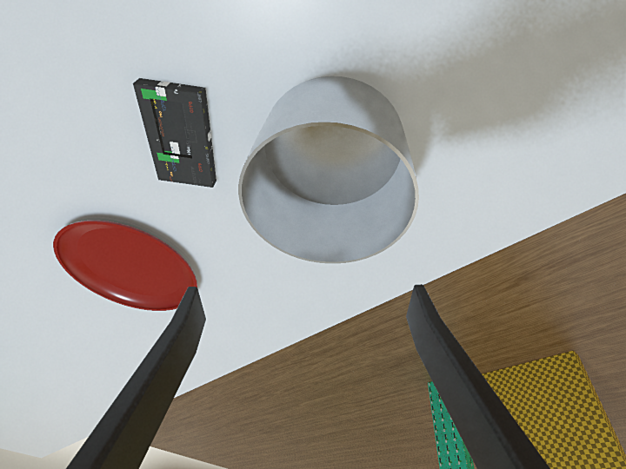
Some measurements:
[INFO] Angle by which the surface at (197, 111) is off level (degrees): 1
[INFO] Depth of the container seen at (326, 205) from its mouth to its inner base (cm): 6
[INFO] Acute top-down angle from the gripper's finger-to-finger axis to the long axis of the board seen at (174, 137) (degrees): 85
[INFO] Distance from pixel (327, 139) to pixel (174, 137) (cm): 12
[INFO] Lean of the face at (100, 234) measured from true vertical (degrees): 90
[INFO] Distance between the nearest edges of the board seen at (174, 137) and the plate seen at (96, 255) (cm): 7
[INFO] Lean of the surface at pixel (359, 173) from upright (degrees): 90
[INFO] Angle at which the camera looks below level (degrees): 45
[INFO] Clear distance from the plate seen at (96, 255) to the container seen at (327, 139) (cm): 15
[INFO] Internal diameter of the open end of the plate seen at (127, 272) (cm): 15
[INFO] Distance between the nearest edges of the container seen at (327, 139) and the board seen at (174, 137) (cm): 4
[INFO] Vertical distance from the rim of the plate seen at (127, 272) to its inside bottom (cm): 1
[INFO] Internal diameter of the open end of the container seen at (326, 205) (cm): 11
